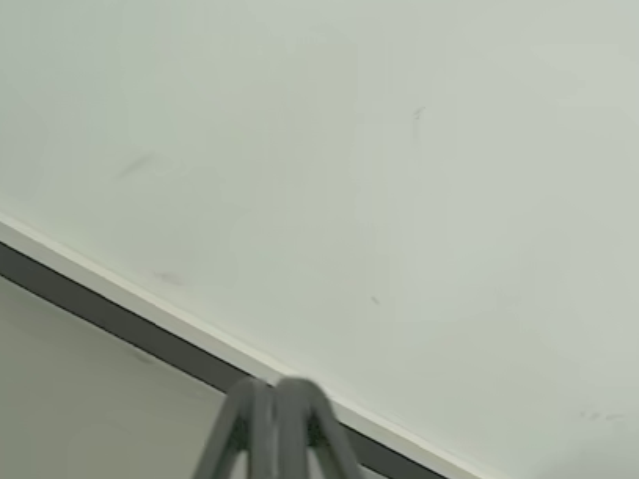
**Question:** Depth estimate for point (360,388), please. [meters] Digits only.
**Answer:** 0.858

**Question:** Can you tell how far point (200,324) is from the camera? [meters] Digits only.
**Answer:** 0.824

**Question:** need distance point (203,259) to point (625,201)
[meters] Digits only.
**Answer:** 0.412

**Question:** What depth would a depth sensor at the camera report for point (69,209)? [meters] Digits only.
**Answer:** 0.774

